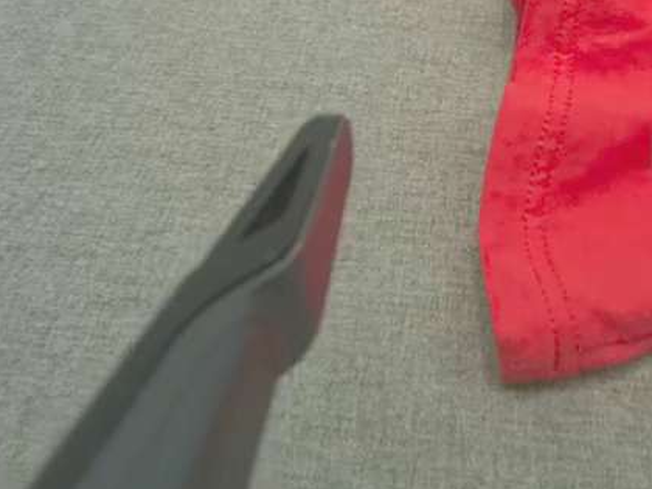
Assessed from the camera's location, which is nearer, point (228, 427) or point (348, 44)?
point (228, 427)

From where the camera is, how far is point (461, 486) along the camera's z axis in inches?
6.53

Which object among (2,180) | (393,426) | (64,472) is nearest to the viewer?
(64,472)

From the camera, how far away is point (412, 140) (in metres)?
0.22

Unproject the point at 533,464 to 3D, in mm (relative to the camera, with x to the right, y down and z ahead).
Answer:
(44, 47, 166)

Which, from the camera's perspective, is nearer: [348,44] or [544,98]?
[544,98]

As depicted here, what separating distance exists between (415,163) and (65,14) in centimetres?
13.8

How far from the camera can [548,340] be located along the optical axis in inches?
6.47

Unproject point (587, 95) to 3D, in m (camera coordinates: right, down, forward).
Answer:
(0.070, -0.039, 0.193)

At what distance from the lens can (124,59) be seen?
0.25 meters

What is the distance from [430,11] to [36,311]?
0.15 m

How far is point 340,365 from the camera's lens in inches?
7.18

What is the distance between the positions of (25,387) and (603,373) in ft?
0.42

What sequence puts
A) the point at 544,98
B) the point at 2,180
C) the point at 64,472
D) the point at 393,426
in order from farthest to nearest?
the point at 2,180 → the point at 544,98 → the point at 393,426 → the point at 64,472

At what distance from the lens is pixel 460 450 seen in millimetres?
169

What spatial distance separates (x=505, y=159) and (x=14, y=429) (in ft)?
0.41

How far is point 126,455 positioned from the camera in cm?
7.1

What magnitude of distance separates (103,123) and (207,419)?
174mm

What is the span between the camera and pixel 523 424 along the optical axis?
170 millimetres

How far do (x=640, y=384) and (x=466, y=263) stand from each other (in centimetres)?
5.0

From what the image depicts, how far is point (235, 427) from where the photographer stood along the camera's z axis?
3.11 inches

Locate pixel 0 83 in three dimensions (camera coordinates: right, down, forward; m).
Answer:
(-0.098, -0.050, 0.249)

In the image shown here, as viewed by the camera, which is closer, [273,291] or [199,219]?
[273,291]
